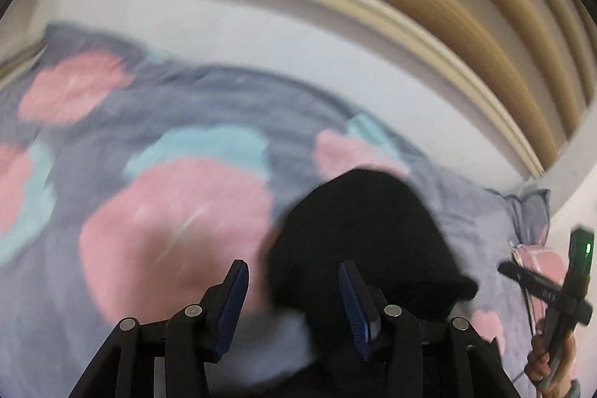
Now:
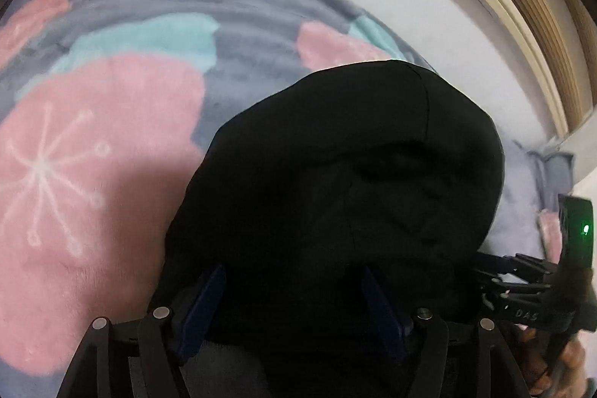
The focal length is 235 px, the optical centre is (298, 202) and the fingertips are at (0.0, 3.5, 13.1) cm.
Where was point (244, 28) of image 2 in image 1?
[283, 143]
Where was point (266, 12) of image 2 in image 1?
[293, 126]
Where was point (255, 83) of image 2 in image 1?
[294, 189]
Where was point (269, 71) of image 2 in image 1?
[300, 179]
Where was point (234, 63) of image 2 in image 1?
[281, 174]
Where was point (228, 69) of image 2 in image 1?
[279, 180]
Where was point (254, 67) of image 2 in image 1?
[291, 177]
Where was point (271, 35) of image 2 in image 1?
[299, 148]
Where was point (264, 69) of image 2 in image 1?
[297, 178]
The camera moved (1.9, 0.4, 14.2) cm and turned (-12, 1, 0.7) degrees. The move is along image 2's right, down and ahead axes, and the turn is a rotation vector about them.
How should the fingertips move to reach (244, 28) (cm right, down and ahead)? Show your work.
In image 1: (283, 143)
Lens distortion: too large to triangulate
Depth: about 16.1 cm
Right of the camera: about -4.8 cm
Down from the camera: about -15.3 cm
Offset = (right, down, depth) - fingertips = (-4.8, -15.3, 16.1) - (0.0, 3.5, 13.1) = (-4.8, -18.8, 3.0) cm
Between the fingers? no
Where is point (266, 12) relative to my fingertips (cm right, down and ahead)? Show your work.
In image 1: (293, 126)
Lens distortion: too large to triangulate
Depth: about 18.2 cm
Right of the camera: about -3.3 cm
Down from the camera: about -19.5 cm
Offset = (right, down, depth) - fingertips = (-3.3, -19.5, 18.2) - (0.0, 3.5, 13.1) = (-3.3, -23.0, 5.1) cm
Between the fingers? no
